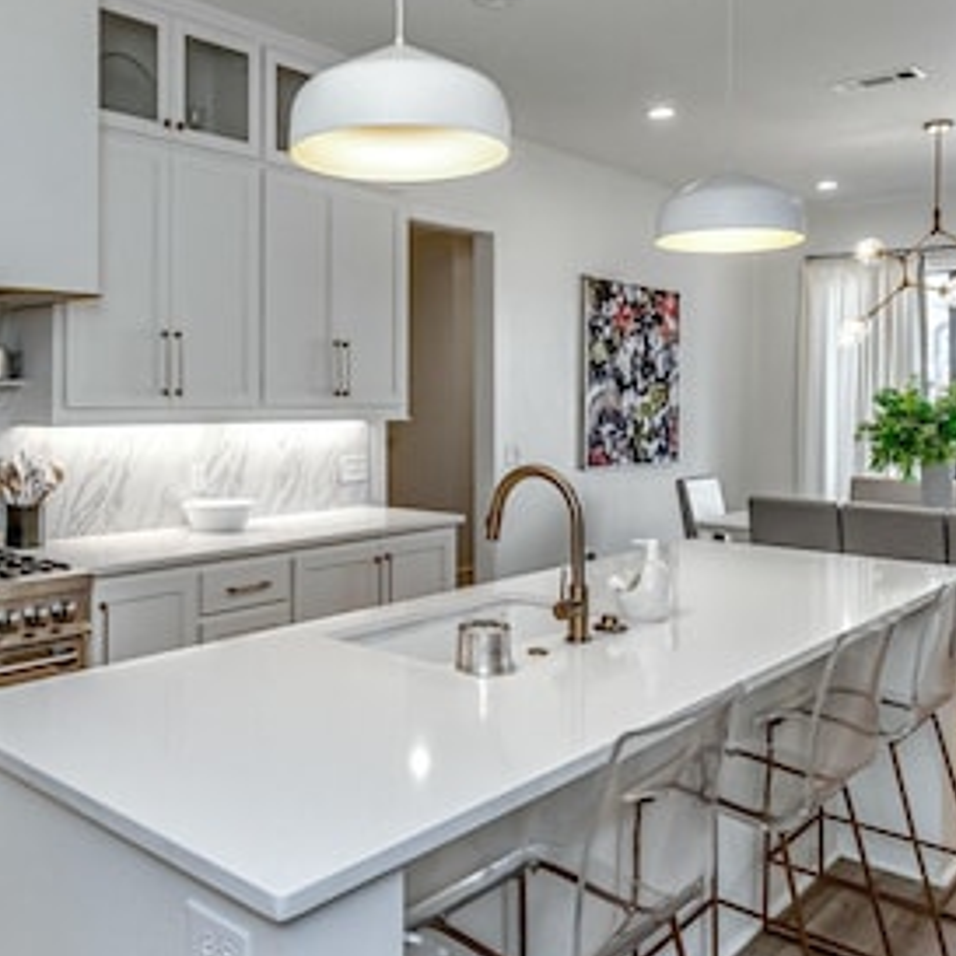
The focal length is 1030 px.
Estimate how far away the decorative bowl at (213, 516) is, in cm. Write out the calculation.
Opposite edges: (184, 514), (253, 514)
Actual size ~ 25.9 cm
Apparent size = 253 - 184 = 69 px
Distance from the camera = focal length * actual size / apparent size = 1030 * 25.9 / 69 = 386.6 cm
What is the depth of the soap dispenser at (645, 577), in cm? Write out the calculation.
Opposite edges: (640, 539), (640, 624)
Actual size ~ 20.3 cm
Apparent size = 624 - 539 = 85 px
Distance from the camera = focal length * actual size / apparent size = 1030 * 20.3 / 85 = 246.0 cm
